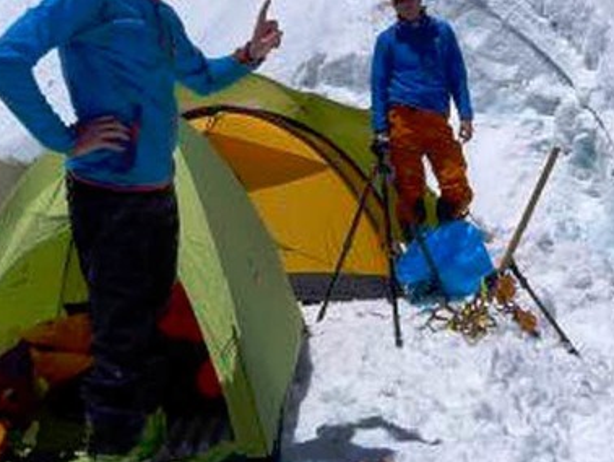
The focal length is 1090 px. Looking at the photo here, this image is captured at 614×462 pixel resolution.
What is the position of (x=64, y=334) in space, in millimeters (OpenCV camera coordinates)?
(-1257, 533, 5667)

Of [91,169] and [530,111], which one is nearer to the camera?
[91,169]

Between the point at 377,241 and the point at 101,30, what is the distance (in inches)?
171

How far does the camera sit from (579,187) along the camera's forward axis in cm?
945

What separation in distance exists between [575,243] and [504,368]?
115 inches

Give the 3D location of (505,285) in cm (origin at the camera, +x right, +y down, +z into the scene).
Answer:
(117, 32, 649)

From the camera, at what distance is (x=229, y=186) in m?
5.61

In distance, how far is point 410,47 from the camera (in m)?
7.40

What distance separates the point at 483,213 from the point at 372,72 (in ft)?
7.27

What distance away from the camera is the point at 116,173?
3.63 meters

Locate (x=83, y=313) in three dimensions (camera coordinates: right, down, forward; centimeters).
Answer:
(-118, 43, 579)

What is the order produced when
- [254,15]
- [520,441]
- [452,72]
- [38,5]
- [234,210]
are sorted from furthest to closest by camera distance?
[254,15]
[452,72]
[234,210]
[520,441]
[38,5]

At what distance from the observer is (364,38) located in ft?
37.6

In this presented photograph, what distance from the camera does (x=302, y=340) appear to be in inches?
248

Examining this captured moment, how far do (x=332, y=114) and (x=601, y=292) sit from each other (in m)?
2.38

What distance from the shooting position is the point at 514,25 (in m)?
10.7

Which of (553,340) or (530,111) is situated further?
(530,111)

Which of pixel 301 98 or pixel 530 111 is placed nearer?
pixel 301 98

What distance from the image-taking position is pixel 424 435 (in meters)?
4.87

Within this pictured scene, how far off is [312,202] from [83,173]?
4.12 metres

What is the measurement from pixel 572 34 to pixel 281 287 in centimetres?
555

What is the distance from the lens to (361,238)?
25.2 feet

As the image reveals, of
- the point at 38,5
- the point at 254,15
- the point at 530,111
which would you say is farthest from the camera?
the point at 254,15
